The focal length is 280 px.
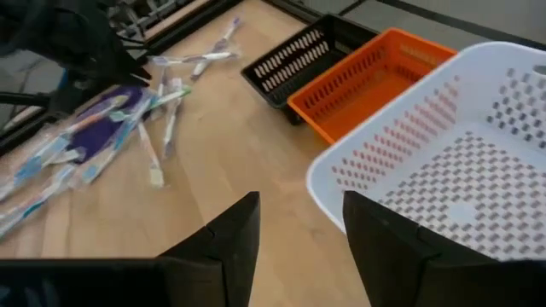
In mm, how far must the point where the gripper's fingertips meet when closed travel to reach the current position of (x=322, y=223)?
175

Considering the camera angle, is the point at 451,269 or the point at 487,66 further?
the point at 487,66

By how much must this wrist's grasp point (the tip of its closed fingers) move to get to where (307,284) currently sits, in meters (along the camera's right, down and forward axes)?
(0.019, 0.095, 0.135)

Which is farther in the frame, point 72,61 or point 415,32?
point 415,32

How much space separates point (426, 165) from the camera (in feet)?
0.870

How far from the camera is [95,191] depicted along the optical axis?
1.407ft

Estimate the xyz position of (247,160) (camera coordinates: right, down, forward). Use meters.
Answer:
(-0.034, 0.007, 0.355)

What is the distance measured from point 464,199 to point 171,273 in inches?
10.58

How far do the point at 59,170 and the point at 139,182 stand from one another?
217mm

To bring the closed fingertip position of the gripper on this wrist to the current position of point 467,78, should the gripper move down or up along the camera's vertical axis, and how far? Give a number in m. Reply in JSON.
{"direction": "up", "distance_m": 0.085}

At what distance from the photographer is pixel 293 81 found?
41.4cm

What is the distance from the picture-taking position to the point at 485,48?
0.713 feet

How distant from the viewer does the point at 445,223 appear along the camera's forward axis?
23.1cm

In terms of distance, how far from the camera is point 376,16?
1895 mm

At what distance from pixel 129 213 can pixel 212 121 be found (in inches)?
6.86

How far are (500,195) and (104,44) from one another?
0.447 m

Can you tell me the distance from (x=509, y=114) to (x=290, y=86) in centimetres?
25.9

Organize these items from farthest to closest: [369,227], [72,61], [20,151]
[20,151] → [72,61] → [369,227]

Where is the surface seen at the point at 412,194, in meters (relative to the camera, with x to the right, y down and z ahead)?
(0.127, 0.035, 0.254)

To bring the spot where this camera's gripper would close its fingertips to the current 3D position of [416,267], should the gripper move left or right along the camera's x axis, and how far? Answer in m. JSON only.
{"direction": "right", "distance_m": 0.021}

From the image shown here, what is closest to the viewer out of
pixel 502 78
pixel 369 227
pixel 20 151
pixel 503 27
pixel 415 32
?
pixel 369 227

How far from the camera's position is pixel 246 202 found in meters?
0.093

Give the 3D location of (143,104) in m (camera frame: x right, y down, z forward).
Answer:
(-0.244, -0.096, 0.516)

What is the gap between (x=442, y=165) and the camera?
0.260 meters

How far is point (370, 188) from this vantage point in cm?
26.6

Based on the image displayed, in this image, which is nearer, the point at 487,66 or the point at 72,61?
the point at 487,66

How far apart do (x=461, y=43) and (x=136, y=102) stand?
5.479 ft
